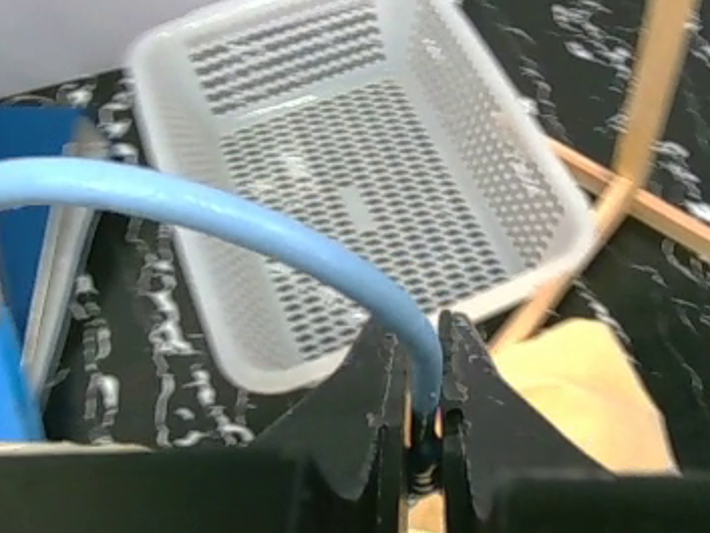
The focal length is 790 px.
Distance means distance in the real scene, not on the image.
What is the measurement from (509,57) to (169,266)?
37.2 centimetres

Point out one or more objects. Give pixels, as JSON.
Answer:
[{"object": "thin light-blue wire hanger", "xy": [159, 186]}]

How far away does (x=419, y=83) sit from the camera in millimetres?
715

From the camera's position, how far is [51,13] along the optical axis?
726 mm

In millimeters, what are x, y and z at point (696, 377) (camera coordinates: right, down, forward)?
(254, 83, 562)

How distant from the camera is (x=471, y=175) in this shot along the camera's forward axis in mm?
658

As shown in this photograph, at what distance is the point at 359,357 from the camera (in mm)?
118

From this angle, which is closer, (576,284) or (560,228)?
(560,228)

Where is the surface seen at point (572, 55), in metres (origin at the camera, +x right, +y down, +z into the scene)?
(0.212, -0.206, 0.738)

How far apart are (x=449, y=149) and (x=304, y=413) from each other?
605 millimetres

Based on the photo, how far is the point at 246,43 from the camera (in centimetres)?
68.9

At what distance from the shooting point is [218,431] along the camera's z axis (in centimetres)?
59.1

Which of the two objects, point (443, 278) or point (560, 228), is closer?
point (560, 228)

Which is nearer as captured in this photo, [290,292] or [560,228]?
[560,228]

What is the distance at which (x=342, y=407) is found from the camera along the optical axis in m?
0.098

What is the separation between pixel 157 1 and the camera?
2.437 feet

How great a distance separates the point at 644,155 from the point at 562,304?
0.132 meters

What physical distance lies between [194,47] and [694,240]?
44.7 centimetres
